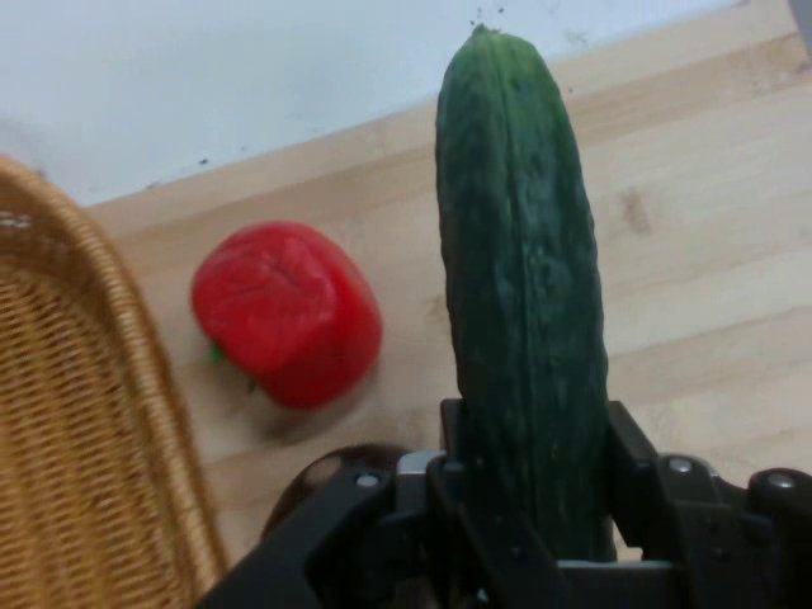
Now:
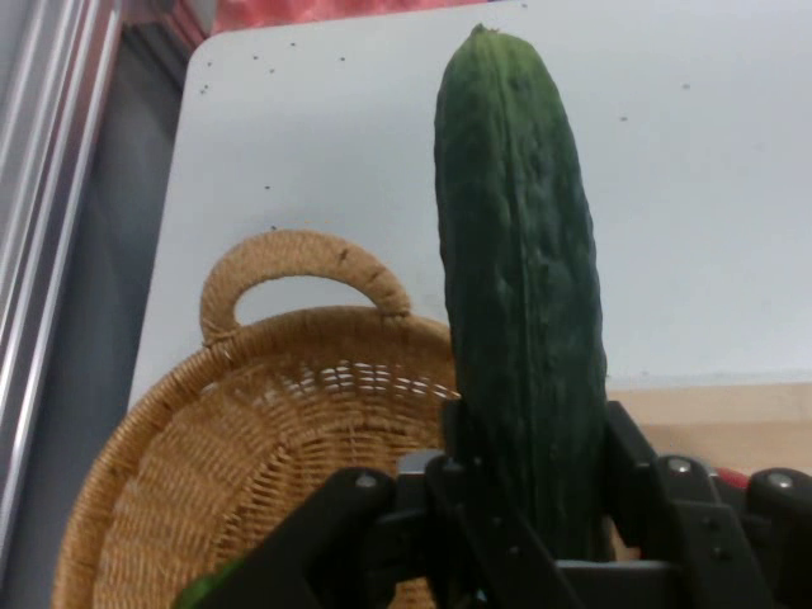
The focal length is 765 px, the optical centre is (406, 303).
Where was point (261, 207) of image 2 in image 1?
out of view
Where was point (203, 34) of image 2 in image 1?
out of view
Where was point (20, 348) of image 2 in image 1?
out of view
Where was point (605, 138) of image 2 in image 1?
out of view
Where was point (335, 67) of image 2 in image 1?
out of view
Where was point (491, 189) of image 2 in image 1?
moved
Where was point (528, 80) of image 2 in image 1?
moved
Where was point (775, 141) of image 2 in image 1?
out of view
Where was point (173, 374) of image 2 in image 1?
out of view
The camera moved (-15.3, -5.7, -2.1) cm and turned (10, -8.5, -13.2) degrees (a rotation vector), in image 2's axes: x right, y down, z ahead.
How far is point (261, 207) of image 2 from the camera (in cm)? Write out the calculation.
In image 1: out of view, so can't triangulate
Depth by eye ≈ 51.9 cm
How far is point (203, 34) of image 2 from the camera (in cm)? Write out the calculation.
In image 1: out of view, so can't triangulate
Depth by eye ≈ 61.6 cm
